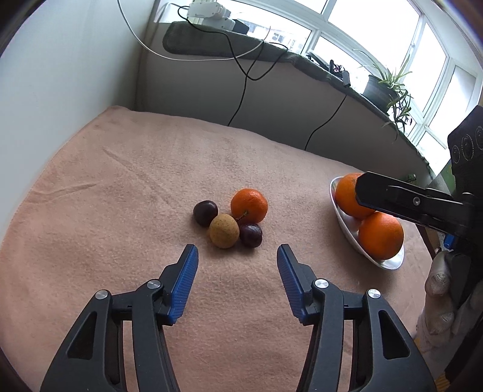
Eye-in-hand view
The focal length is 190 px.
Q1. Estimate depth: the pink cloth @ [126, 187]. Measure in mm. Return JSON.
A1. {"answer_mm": 169}

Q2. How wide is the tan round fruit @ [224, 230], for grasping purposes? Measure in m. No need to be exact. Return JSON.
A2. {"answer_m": 0.03}

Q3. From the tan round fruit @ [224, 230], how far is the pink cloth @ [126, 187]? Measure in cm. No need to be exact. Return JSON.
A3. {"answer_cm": 11}

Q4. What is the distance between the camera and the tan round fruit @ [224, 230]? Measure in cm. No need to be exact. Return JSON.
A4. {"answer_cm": 15}

